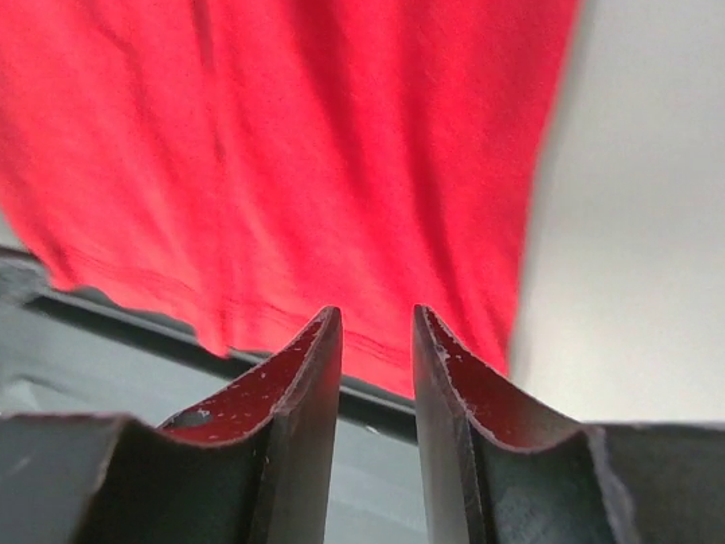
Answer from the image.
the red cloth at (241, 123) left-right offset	0.047 m to the left.
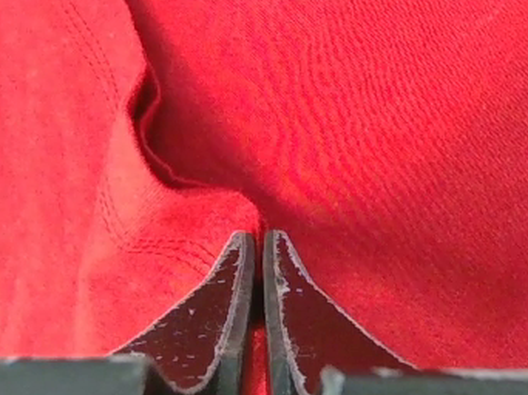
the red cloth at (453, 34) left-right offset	0.044 m to the right.
